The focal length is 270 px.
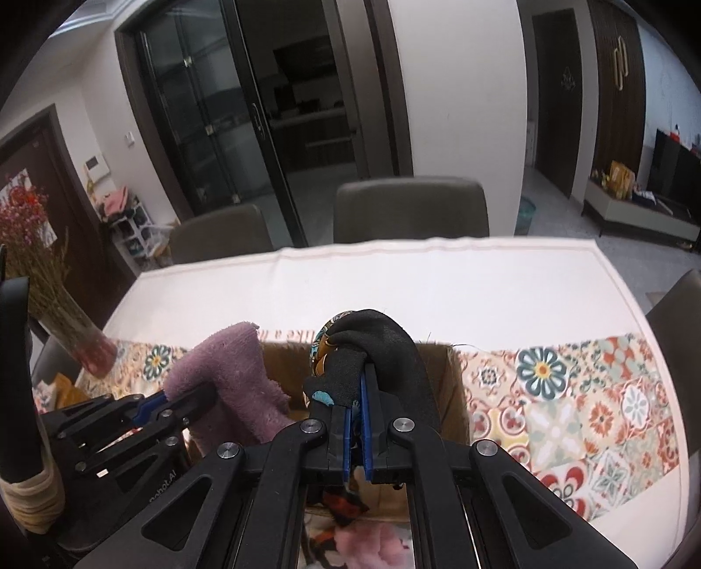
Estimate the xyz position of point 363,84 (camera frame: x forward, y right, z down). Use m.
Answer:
(1.069, 0.046, -1.133)

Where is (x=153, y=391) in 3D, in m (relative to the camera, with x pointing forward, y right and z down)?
(0.422, -0.416, 0.185)

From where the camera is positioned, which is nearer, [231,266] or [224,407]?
[224,407]

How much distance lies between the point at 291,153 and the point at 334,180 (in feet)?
2.68

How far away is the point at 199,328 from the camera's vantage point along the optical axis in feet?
1.72

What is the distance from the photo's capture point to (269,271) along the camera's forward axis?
2.012 ft

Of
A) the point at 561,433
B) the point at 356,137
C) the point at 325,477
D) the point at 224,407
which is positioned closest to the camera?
the point at 325,477

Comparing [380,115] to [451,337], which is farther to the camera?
[380,115]

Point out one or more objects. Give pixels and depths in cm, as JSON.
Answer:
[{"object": "black patterned scarf", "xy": [377, 346], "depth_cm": 12.0}]

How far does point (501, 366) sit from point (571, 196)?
283.3 cm

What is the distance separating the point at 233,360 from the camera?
0.538 ft

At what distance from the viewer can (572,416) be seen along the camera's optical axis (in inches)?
10.45

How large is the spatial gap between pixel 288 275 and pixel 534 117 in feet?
11.96

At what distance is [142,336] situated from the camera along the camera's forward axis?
1.776 ft

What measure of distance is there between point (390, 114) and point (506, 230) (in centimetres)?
92.1

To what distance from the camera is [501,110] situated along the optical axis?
0.88 m

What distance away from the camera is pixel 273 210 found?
1643mm

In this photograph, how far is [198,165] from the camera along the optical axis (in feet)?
4.61
